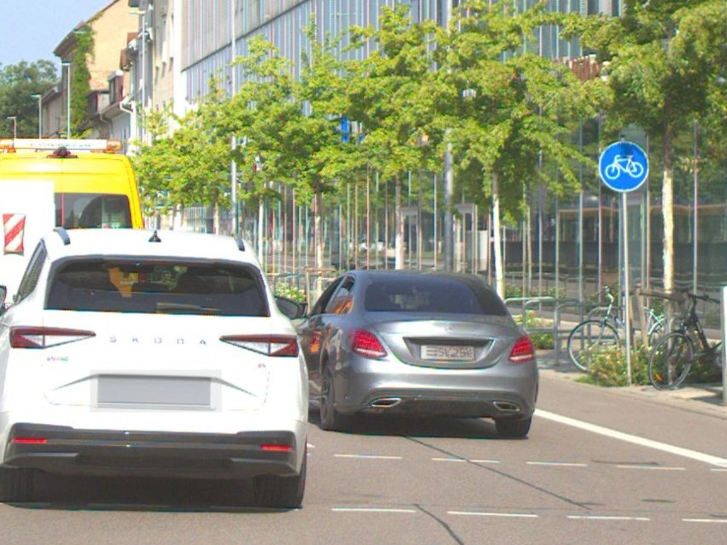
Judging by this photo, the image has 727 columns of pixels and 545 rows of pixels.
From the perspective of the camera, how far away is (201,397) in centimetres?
1576

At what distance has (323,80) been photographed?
221 feet

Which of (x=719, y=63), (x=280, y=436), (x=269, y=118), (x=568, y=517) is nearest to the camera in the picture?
(x=280, y=436)

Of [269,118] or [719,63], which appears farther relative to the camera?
[269,118]

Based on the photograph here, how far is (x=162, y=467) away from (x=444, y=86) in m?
30.9

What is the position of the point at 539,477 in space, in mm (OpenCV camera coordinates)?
(1247, 1457, 21001)

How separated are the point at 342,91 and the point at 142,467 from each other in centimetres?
5049

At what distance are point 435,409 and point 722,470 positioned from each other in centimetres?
247

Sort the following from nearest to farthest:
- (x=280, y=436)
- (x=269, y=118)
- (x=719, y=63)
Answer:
(x=280, y=436)
(x=719, y=63)
(x=269, y=118)

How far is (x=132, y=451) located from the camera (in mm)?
15604

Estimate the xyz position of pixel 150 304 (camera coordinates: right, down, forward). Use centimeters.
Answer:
(-116, 17, 1586)

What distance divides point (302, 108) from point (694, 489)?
45.2 metres

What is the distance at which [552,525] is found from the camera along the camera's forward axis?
55.9 feet

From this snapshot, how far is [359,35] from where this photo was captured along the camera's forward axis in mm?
65521

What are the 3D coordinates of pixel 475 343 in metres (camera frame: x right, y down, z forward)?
(0.92, 0.58, 24.12)

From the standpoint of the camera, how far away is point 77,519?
53.9ft

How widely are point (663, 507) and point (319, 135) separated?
153ft

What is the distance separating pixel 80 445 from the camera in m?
15.6

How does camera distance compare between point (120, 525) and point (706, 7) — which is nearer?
point (120, 525)

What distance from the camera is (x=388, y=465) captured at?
21.8 m

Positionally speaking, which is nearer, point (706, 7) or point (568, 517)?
point (568, 517)

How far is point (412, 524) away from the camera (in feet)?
55.0

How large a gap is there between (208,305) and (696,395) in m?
18.8
